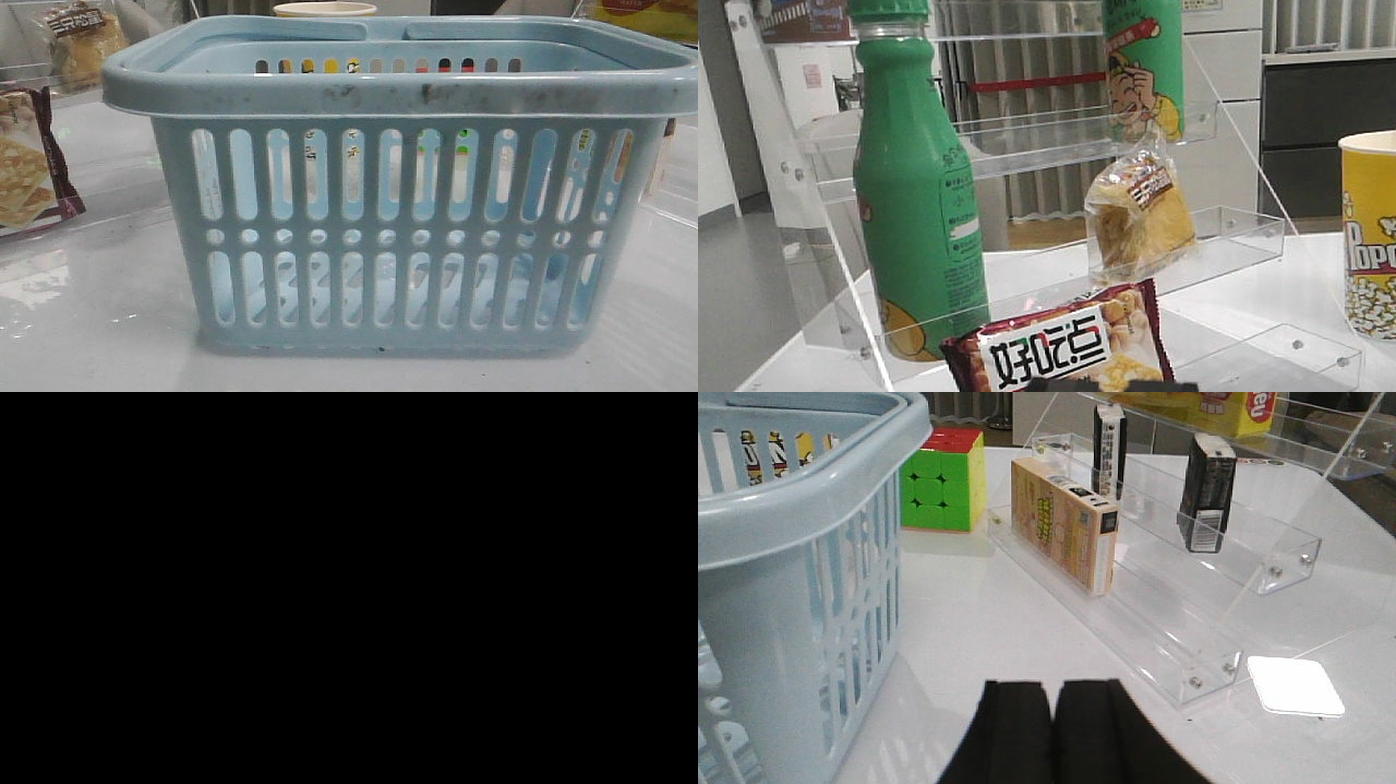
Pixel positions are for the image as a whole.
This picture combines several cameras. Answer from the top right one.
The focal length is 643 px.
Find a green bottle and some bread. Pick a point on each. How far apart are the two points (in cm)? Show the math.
Green bottle: pixel (918, 191), depth ≈ 35.0 cm
Bread: pixel (1140, 217), depth ≈ 45.2 cm
Difference in the image plane ≈ 12.4 cm
Depth difference = 45.2 - 35.0 = 10.2 cm
Total distance = sqrt(difference in the image plane^2 + depth difference^2) = sqrt(12.4^2 + 10.2^2) = 16.1 cm
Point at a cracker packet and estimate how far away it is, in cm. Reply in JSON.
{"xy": [1068, 355], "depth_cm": 37.3}
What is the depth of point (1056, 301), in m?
0.406
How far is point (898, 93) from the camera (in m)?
0.343
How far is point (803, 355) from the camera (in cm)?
64.5
